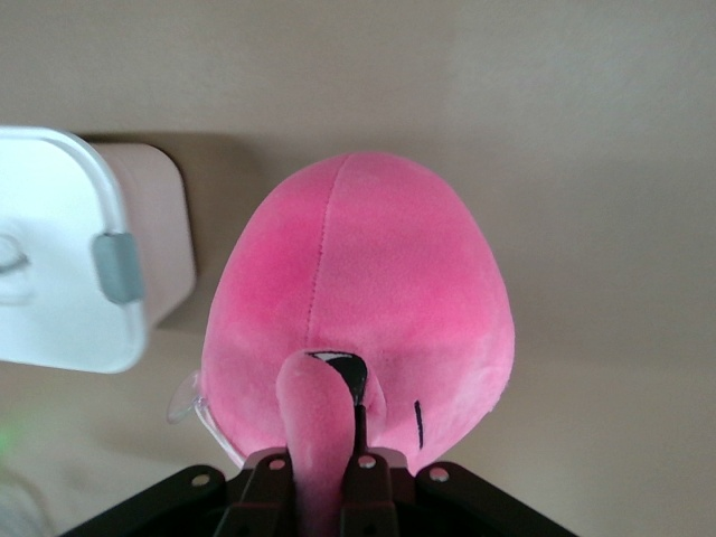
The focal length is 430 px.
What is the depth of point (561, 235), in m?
0.433
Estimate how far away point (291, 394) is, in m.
0.142
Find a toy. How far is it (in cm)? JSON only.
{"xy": [361, 263], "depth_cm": 19.4}
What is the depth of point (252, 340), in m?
0.197
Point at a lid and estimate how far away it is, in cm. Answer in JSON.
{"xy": [71, 274], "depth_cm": 39.0}
